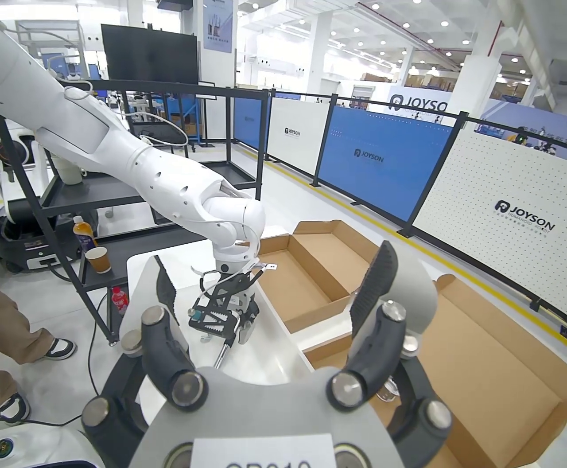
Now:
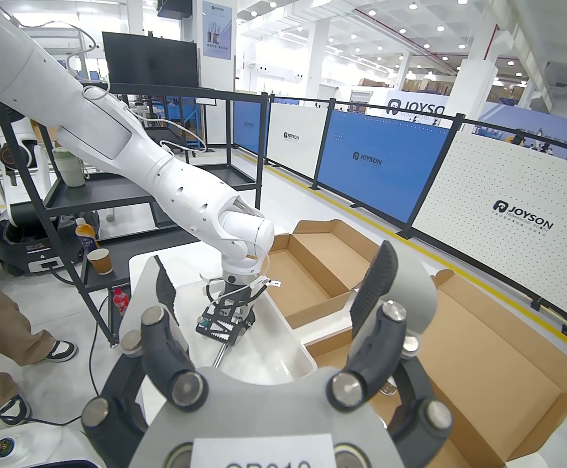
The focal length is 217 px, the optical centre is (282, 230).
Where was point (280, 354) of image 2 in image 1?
[279, 360]
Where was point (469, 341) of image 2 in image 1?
[469, 348]
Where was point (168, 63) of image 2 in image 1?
[167, 56]
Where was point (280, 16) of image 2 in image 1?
[282, 9]
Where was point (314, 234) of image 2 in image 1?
[315, 235]
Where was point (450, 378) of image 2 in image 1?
[449, 385]
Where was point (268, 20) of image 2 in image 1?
[270, 12]
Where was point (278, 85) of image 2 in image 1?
[280, 79]
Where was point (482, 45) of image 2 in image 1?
[486, 42]
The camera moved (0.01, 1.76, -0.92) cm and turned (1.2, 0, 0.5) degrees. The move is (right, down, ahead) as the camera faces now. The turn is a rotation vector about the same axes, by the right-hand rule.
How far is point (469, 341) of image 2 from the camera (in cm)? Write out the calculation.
In image 1: (469, 348)
Lens distortion: too large to triangulate
Depth ≈ 42.2 cm
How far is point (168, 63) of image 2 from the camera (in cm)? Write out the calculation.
In image 1: (167, 56)
Lens distortion: too large to triangulate
Depth ≈ 212.9 cm
